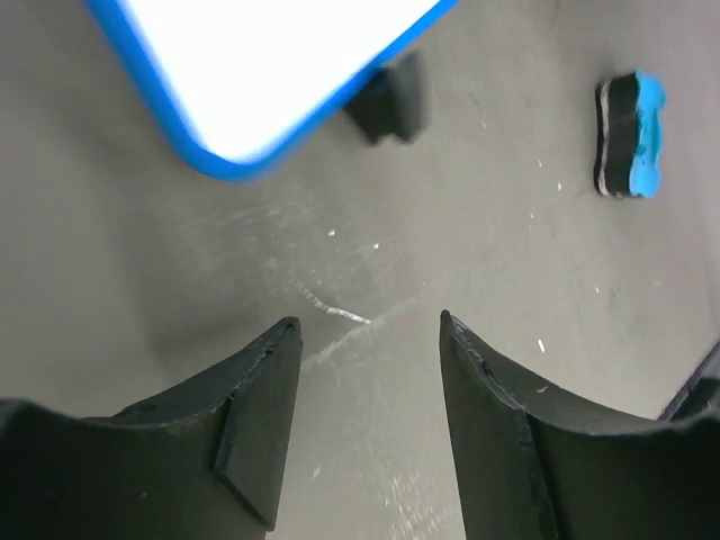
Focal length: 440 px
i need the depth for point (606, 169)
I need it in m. The depth is 0.261 m.
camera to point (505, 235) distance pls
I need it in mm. It's roughly 224 mm from the lens.
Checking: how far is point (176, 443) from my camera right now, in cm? About 5.6 cm.
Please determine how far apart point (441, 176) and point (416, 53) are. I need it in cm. Estimated: 5.3 cm.
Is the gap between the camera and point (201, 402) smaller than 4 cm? no
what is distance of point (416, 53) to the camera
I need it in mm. Estimated at 188 mm.
